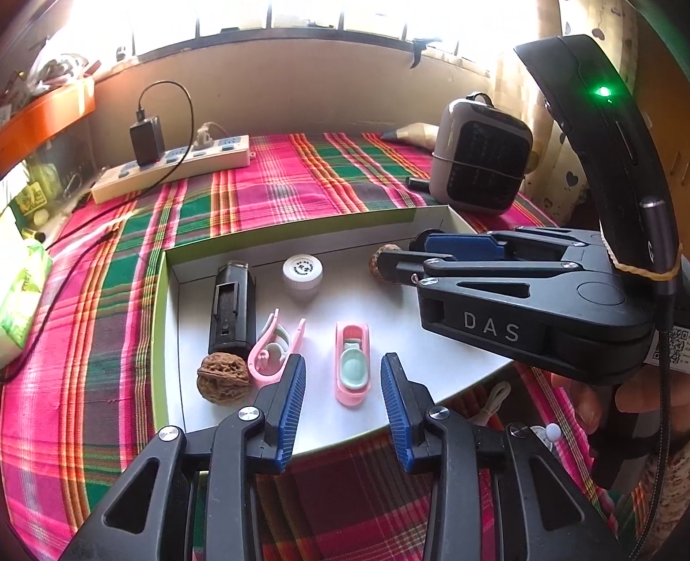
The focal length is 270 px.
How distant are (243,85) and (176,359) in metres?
0.498

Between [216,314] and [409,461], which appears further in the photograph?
[216,314]

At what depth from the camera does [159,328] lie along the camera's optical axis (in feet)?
0.403

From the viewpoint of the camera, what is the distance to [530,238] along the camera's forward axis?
0.125 metres

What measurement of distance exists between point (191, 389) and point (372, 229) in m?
0.175

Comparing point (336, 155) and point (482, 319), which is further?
point (336, 155)

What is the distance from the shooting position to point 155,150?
0.277 m

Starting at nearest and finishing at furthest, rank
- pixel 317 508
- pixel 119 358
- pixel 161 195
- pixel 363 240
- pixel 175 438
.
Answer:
pixel 175 438 → pixel 317 508 → pixel 119 358 → pixel 363 240 → pixel 161 195

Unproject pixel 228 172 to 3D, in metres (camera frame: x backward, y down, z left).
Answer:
(-0.311, -0.141, 0.150)

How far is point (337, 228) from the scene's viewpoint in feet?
0.671

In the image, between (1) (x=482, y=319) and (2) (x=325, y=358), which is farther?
(2) (x=325, y=358)

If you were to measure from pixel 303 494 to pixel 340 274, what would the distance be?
149 mm

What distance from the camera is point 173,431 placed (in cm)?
6.1

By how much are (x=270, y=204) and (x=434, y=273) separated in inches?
8.10

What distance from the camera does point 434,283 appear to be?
0.094 metres

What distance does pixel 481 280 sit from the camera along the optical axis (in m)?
0.086

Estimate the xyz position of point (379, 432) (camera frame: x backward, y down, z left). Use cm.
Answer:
(-10.1, 6.3, -1.5)

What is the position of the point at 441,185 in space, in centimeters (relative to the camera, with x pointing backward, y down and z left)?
(-27.7, -10.7, -10.7)

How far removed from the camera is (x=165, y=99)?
0.348 m

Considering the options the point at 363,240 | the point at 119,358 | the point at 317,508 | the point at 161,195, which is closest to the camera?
the point at 317,508

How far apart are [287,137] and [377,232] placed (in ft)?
1.028

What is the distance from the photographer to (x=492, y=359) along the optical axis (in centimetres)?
16.5

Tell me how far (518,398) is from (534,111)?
48.4cm
